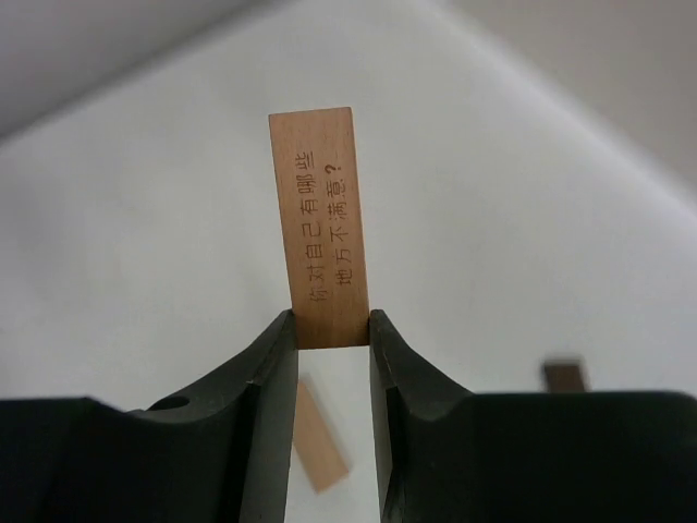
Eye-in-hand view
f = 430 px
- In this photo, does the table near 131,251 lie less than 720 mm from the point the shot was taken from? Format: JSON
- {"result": true}
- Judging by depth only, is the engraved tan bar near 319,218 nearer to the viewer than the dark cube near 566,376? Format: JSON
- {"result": true}
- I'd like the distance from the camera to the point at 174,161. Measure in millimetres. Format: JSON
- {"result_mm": 530}
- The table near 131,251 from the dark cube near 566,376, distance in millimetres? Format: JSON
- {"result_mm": 461}
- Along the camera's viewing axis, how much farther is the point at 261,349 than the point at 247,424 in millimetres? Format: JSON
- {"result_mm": 35}
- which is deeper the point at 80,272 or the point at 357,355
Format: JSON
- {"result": "point at 80,272"}
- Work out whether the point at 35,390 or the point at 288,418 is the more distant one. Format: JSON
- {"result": "point at 35,390"}
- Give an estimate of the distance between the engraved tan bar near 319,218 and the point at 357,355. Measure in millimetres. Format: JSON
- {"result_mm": 290}
